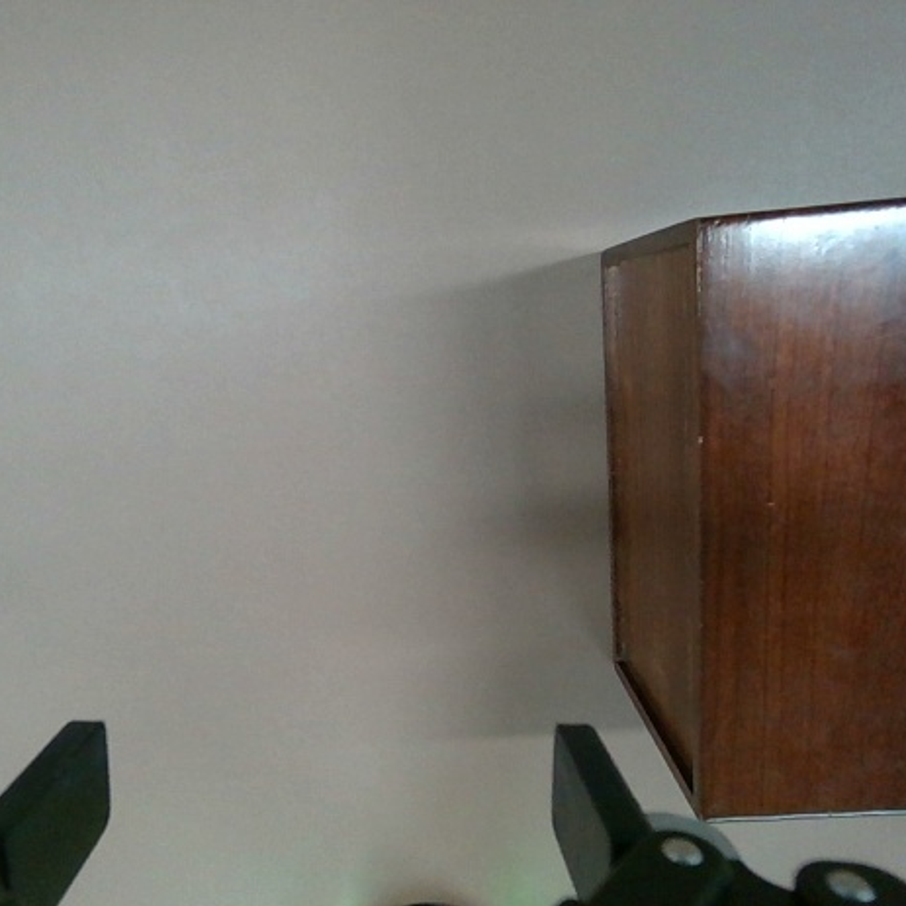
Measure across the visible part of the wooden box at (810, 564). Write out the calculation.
Actual size ≈ 33.6 cm
Endpoints: (799, 210), (818, 811)
Size in the image = √((818 − 799)² + (811 − 210)²) = 601 px
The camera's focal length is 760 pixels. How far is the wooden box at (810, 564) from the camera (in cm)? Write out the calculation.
Distance = focal length × actual size ÷ size in the image = 760 × 33.6 ÷ 601 = 42.5 cm
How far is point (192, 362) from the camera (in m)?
0.622
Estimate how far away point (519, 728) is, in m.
0.671
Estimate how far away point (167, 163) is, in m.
0.591
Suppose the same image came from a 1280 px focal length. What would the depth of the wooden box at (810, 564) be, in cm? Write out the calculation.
Distance = focal length × actual size ÷ size in the image = 1280 × 33.6 ÷ 601 = 71.6 cm
